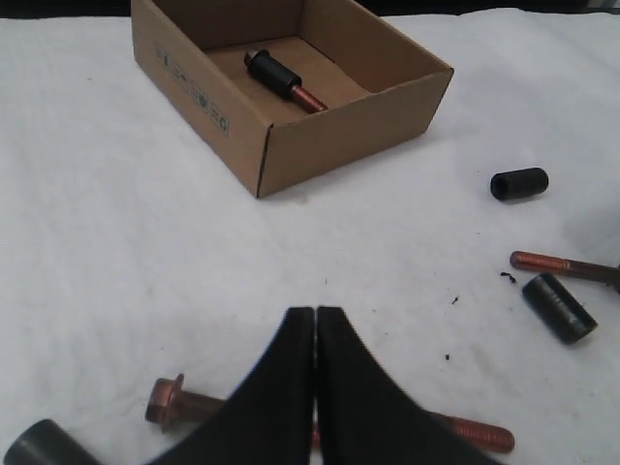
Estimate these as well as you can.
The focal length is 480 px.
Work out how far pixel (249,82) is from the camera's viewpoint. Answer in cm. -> 33.8cm
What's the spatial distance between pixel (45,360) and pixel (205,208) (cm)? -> 10.0cm
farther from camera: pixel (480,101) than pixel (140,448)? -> Yes
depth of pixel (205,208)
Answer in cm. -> 24.9cm
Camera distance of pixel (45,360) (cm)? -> 17.9cm
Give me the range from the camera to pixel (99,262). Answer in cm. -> 21.3cm
